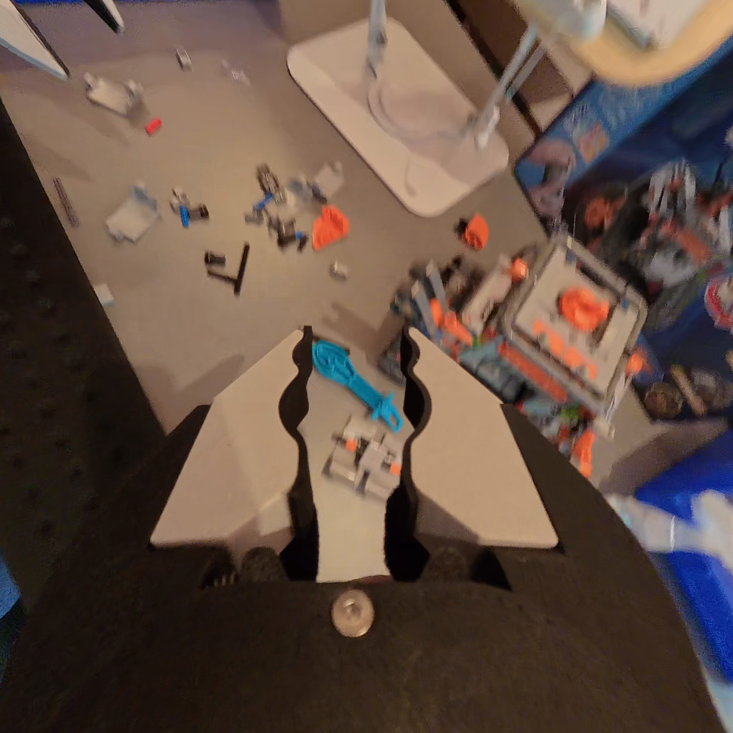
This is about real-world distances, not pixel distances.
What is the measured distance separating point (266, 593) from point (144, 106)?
0.407m

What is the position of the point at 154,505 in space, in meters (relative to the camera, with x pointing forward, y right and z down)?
(0.066, -0.040, 0.026)

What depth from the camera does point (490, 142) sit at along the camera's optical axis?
41.1 centimetres

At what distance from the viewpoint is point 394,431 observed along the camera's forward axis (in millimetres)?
297

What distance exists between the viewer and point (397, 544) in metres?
0.277

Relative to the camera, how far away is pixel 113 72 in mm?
307

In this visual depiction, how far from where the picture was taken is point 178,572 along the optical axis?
0.186ft

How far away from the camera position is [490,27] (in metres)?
0.469

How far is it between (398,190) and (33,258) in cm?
30.2

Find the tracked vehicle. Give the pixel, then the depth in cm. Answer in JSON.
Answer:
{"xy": [545, 335], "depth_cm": 22.0}

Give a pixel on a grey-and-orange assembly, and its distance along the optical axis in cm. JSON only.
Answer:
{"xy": [364, 456], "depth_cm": 27.4}

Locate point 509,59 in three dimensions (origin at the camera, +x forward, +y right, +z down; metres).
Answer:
(0.464, 0.183, -0.394)

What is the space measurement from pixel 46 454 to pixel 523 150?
53.5 centimetres

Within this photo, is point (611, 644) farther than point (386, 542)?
No

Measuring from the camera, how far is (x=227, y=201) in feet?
1.011

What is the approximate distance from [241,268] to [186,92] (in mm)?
183

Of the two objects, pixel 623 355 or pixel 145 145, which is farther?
pixel 145 145

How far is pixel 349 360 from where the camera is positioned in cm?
30.2

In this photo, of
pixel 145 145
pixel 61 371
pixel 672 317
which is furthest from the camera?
pixel 672 317
